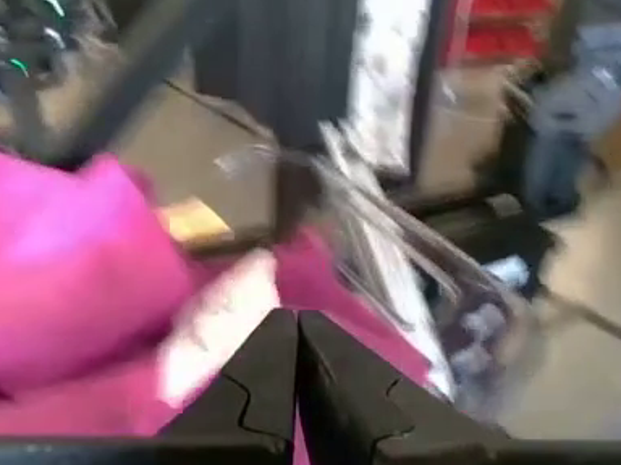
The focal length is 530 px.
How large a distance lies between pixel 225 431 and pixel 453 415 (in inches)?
1.08

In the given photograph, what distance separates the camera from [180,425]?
5.9cm

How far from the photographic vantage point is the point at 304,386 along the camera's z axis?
0.285 feet

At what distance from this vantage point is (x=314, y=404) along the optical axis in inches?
3.27

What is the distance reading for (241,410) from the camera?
2.47 inches

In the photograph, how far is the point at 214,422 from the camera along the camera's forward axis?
0.06 meters

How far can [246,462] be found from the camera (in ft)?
0.11

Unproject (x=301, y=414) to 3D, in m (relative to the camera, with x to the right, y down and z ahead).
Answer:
(-0.002, 0.031, 0.090)

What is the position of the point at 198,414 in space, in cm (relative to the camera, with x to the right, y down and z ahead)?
(-1.4, 2.2, 6.1)

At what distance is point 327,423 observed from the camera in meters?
0.08

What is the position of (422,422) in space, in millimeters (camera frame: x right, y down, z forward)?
(13, 22, 62)

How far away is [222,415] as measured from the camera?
6.1cm

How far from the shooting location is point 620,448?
37 mm
